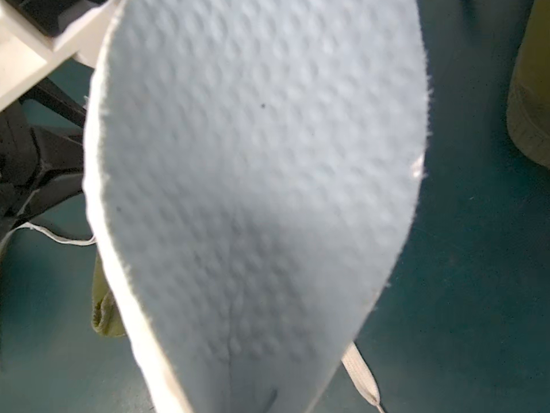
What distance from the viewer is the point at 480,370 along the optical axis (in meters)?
0.23

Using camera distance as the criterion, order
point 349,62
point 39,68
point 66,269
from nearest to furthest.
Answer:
point 349,62, point 39,68, point 66,269

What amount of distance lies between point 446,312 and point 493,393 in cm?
4.6

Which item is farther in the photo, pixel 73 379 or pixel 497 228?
pixel 73 379

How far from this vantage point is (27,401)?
301 mm

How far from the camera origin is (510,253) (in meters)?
0.25

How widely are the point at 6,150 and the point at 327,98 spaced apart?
6.24 inches

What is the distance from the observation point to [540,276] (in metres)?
0.24

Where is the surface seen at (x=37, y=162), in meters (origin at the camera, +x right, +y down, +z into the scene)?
(-0.114, -0.020, 0.173)

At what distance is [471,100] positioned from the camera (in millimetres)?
276

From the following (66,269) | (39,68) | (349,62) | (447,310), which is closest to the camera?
(349,62)

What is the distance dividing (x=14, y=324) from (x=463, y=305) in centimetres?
36.5

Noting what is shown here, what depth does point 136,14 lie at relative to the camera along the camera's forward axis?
0.212 ft

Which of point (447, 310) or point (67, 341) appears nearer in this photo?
point (447, 310)

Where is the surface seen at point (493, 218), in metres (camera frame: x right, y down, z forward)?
(0.128, 0.008, 0.254)

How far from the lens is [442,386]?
23.6cm

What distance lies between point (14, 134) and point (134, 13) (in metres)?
0.14

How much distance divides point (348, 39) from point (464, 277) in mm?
214

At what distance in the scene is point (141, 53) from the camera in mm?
65

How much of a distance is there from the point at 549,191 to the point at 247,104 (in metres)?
0.24

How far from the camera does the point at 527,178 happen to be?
0.840 feet

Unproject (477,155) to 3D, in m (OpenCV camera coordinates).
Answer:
(0.123, -0.028, 0.266)

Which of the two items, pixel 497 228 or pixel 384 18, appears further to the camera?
pixel 497 228
